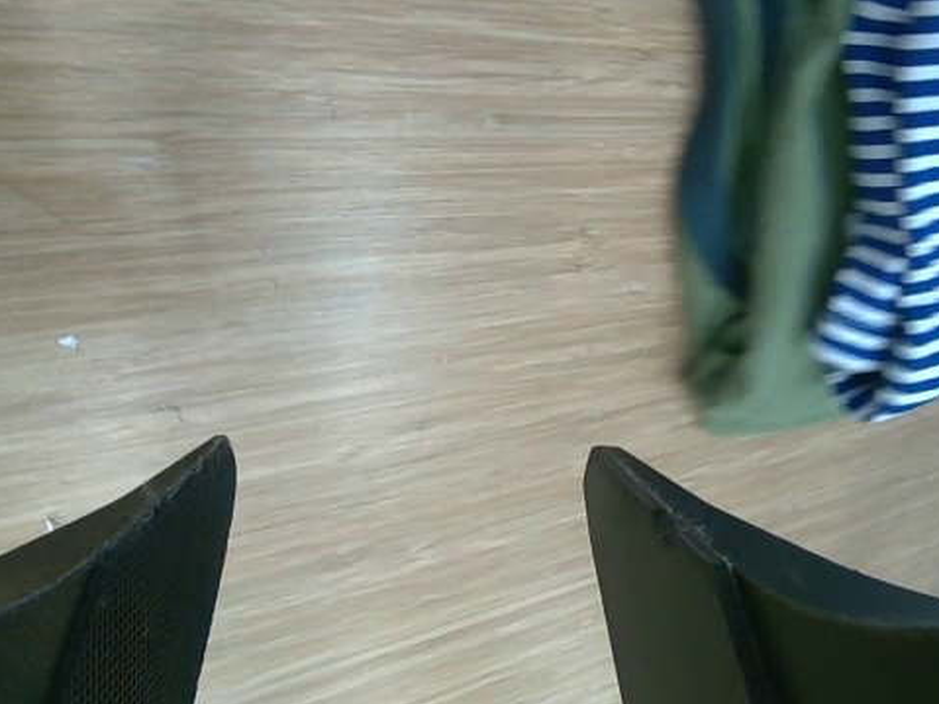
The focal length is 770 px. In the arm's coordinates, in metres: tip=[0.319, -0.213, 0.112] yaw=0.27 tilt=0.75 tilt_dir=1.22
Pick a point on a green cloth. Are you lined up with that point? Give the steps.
Green cloth: at (765, 181)
Where the gripper would land, going straight down: (261, 340)
Error right in the picture ≈ 0.204 m
Error up in the picture ≈ 0.042 m
Picture right, in the arm's axes = (cos(yaw), sin(yaw)) = (cos(0.27), sin(0.27)) = (0.964, 0.267)
Picture up, in the arm's axes = (-sin(yaw), cos(yaw)) = (-0.267, 0.964)
Move = error right × picture right + error up × picture up = 0.204 × (0.964, 0.267) + 0.042 × (-0.267, 0.964) = (0.185, 0.095) m
Goal = tip + move = (0.319, -0.213) + (0.185, 0.095) = (0.504, -0.118) m
Distance to move = √(0.185² + 0.095²) = 0.208 m
Lined up (within 0.02 m)? 0.208 ≥ 0.02, so no
